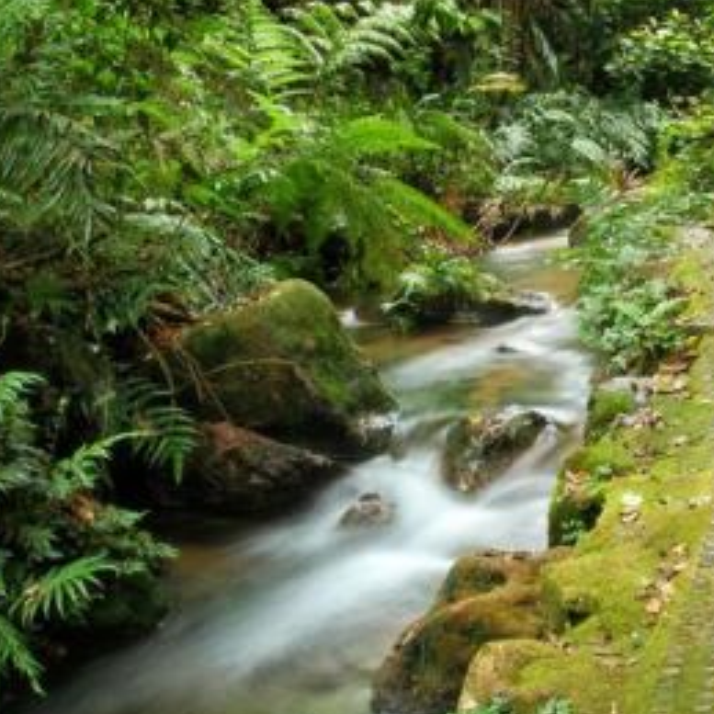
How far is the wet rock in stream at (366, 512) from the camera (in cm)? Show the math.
Opposite edges: (340, 514), (394, 510)
True span ≈ 29.7 cm
Apparent span = √((394 - 340)² + (514 - 510)²) = 54 px
Focal length ≈ 1120 px
Distance from the camera = focal length · true span / apparent span = 1120 · 29.7 / 54 = 616.0 cm
